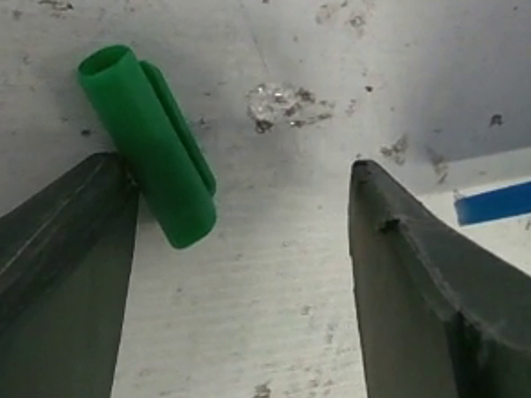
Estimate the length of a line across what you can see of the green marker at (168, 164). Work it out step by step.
Actual size ≈ 4.2 cm
Edge pixels: (104, 49), (207, 232)
Size in pixels = √((207 − 104)² + (232 − 49)²) = 210 px
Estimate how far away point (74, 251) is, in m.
0.105
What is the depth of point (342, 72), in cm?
17.4
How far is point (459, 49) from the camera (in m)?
0.190
